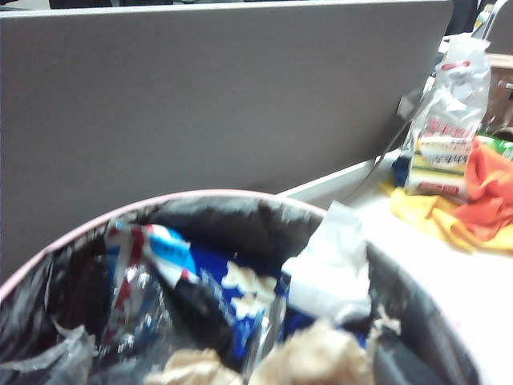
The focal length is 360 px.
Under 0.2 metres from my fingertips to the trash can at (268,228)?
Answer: Yep
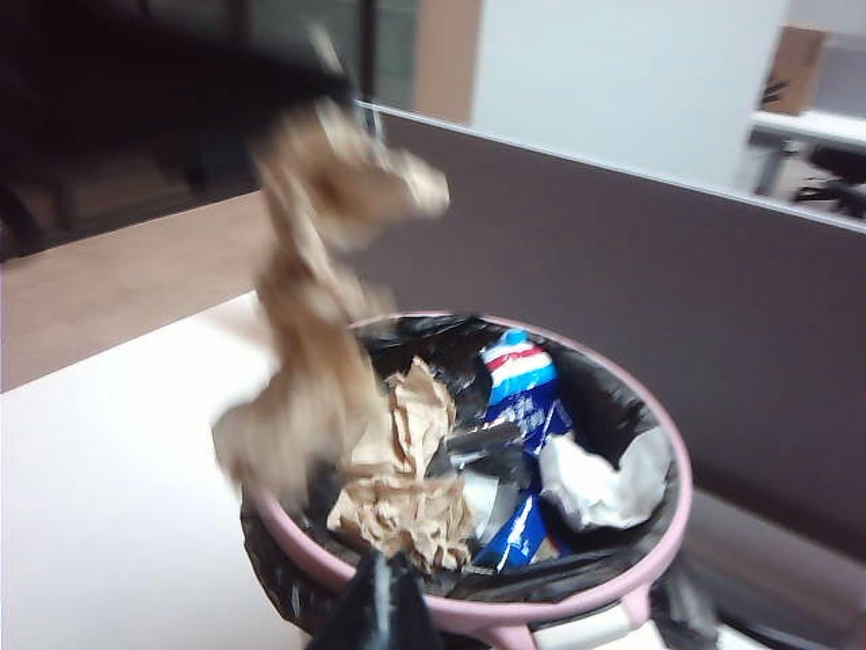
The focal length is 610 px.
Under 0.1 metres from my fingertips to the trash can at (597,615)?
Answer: Nope
